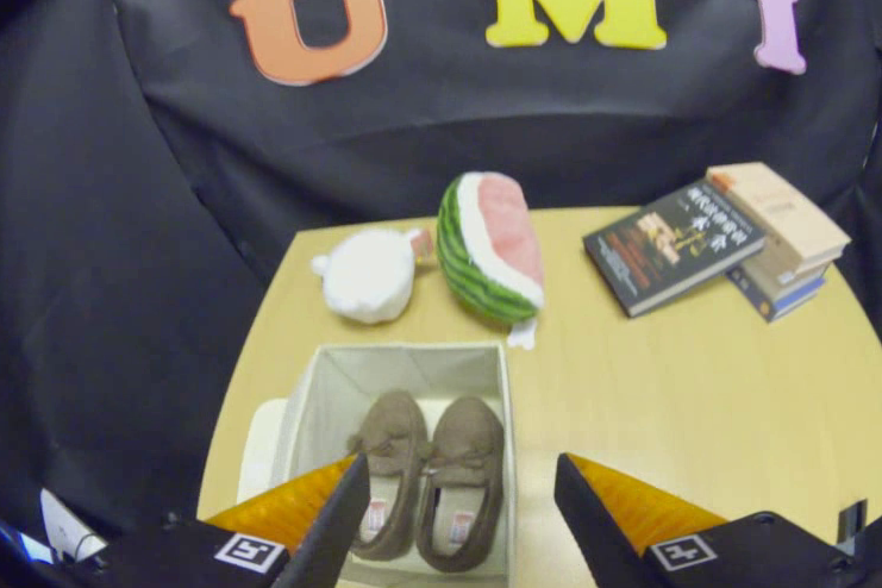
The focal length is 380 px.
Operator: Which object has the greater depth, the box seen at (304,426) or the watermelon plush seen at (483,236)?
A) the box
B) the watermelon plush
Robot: B
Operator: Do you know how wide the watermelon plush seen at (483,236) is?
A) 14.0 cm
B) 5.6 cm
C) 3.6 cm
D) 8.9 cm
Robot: A
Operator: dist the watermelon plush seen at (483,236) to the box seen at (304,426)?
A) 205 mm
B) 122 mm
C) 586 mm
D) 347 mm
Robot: D
